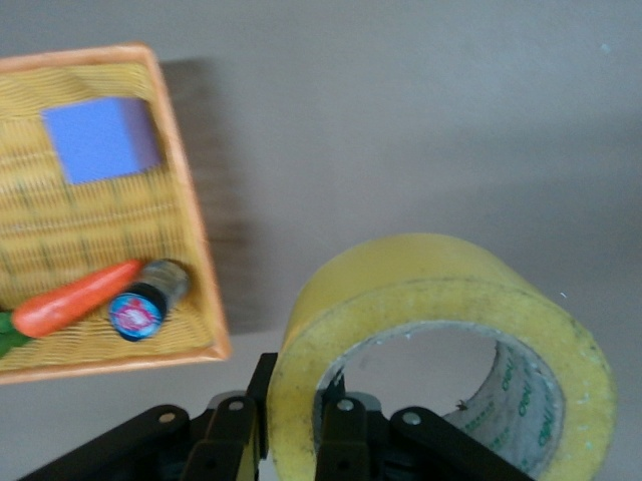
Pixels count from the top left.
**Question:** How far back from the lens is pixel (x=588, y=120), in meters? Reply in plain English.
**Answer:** Pixel (x=588, y=120) appears at a camera distance of 0.387m.

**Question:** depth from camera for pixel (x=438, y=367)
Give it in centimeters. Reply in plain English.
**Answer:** The depth of pixel (x=438, y=367) is 46.8cm.

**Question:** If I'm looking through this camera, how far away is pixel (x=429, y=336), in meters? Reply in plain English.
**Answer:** In this image, the depth of pixel (x=429, y=336) is roughly 0.454m.

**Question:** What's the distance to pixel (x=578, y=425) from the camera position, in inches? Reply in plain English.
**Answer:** Pixel (x=578, y=425) is at a depth of 4.8in.

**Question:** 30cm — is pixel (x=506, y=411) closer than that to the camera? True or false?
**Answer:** true

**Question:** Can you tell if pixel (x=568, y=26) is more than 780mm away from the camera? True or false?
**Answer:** false

